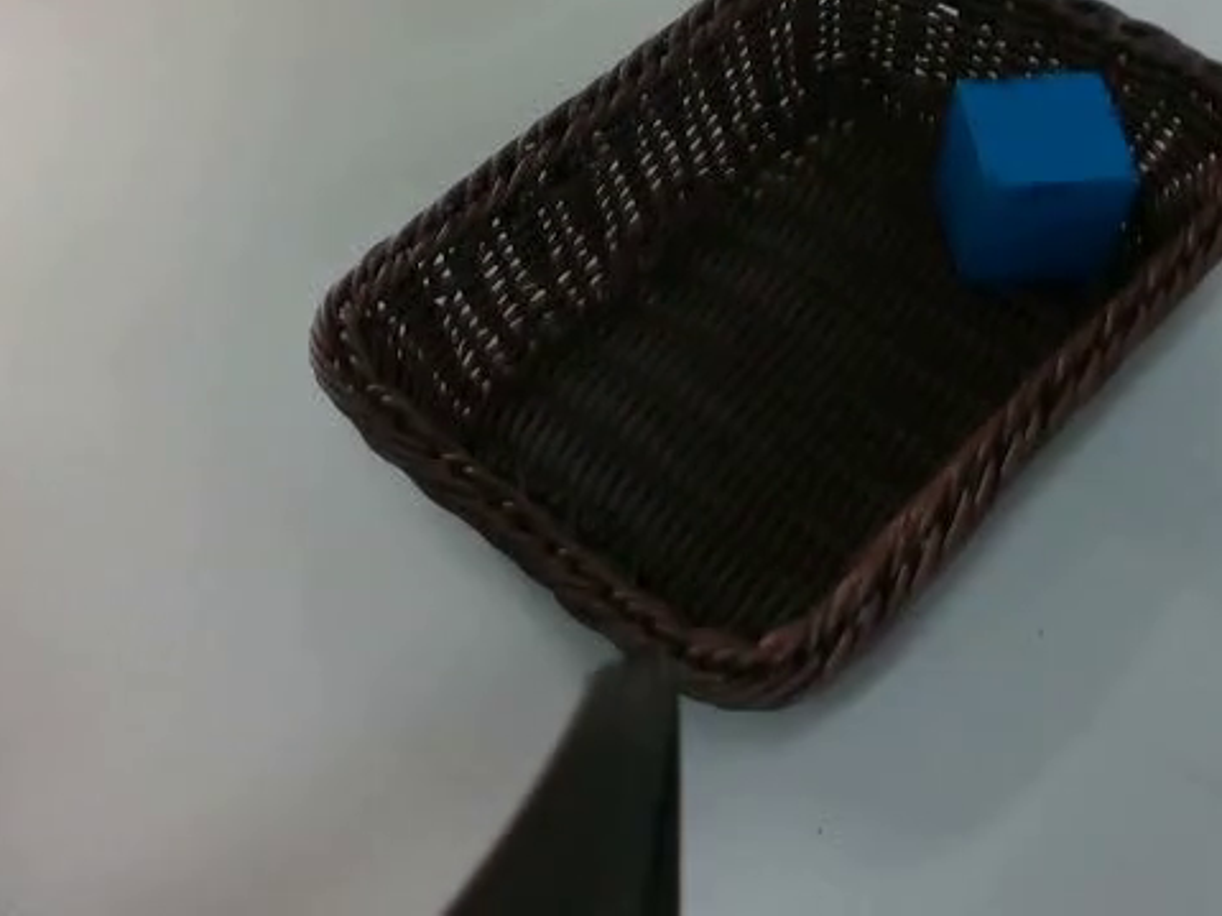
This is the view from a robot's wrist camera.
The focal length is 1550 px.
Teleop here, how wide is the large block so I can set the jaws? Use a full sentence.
The physical width of the large block comes out to 7.0cm.
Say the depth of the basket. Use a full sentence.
The range from the camera to the basket is 50.0cm.
